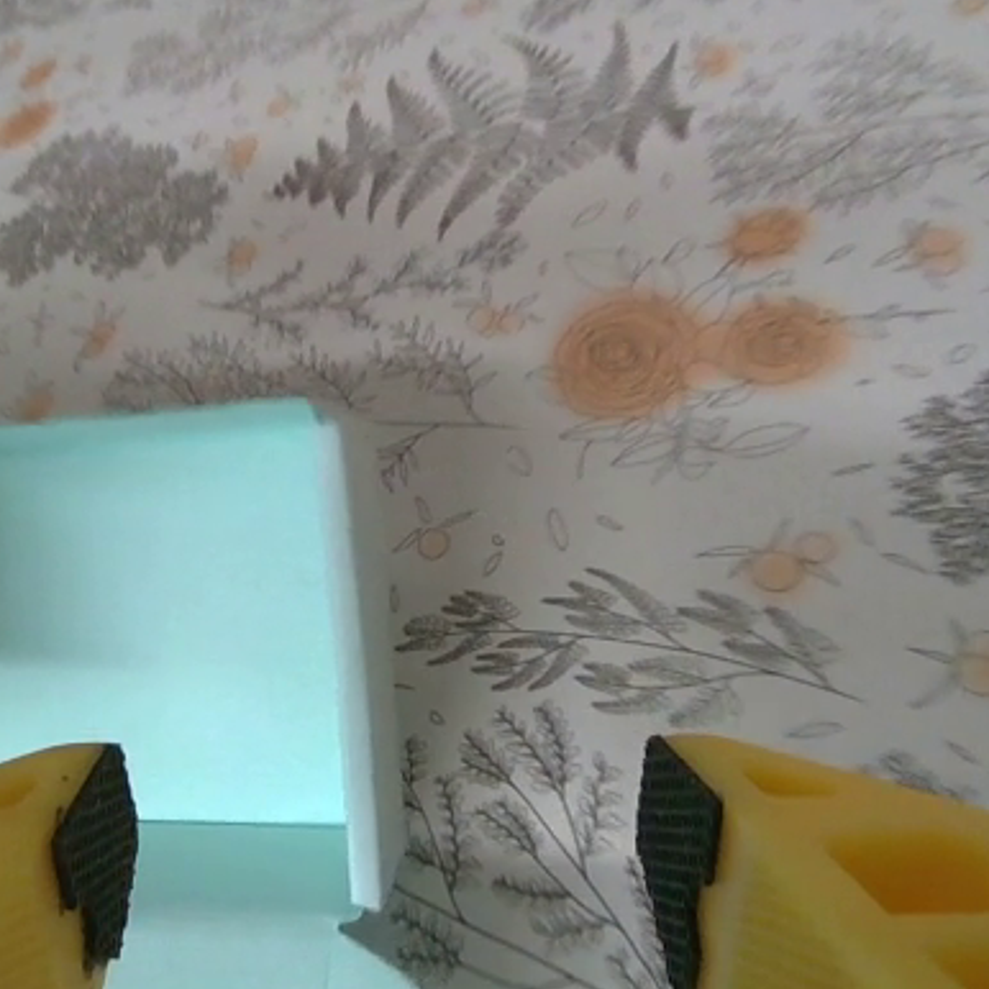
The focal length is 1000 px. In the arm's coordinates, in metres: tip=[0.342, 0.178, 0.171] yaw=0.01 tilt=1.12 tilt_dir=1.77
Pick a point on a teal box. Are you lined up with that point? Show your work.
Teal box: pixel (160, 585)
Where the gripper would land if lowered vertically: (654, 981)
Gap right in the picture ≈ -0.096 m
Gap up in the picture ≈ 0.086 m
Picture right, in the arm's axes = (cos(yaw), sin(yaw)) = (cos(0.01), sin(0.01)) = (1.000, 0.010)
Picture up, in the arm's axes = (-sin(yaw), cos(yaw)) = (-0.010, 1.000)
Move = gap right × picture right + gap up × picture up = -0.096 × (1.000, 0.010) + 0.086 × (-0.010, 1.000) = (-0.097, 0.085) m
Goal = tip + move = (0.342, 0.178) + (-0.097, 0.085) = (0.245, 0.263) m
Distance to move = √((-0.097)² + 0.085²) = 0.129 m
Lined up (within 0.02 m)? 0.129 ≥ 0.02, so no
